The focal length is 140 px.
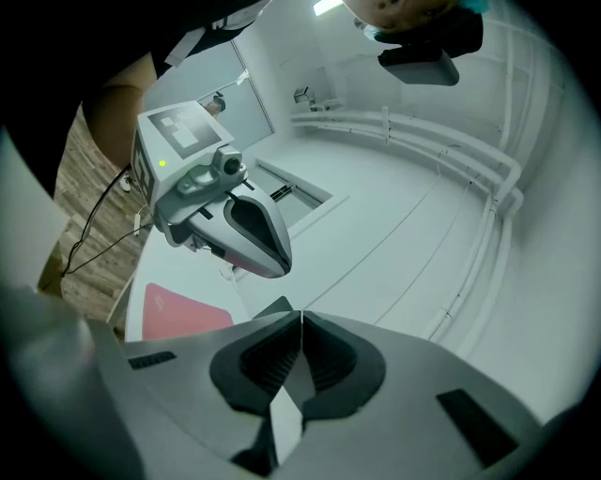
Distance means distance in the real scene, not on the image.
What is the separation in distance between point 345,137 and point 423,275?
220.4 cm

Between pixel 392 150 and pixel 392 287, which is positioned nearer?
pixel 392 287

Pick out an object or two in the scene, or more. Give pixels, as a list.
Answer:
- ceiling lamp (329, 7)

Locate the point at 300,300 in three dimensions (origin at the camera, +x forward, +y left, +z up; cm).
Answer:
(78.9, 0.2, -35.1)

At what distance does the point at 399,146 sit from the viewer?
134.1cm

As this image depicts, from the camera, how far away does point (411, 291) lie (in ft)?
2.020

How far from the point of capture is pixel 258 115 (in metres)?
1.989

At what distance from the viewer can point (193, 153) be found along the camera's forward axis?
0.330 ft

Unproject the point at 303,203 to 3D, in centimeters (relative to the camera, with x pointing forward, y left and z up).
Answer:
(150.6, -2.7, 40.7)

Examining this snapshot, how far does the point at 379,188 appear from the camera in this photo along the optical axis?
106.7 cm

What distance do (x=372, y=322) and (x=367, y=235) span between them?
1.727 feet

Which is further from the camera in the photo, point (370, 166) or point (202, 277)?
point (370, 166)

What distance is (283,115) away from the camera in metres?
2.150

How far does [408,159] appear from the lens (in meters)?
1.170

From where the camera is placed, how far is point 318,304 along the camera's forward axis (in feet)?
2.458

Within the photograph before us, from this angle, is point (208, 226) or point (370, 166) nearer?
point (208, 226)

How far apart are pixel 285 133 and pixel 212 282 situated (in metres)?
2.952

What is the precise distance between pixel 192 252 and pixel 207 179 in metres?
0.745
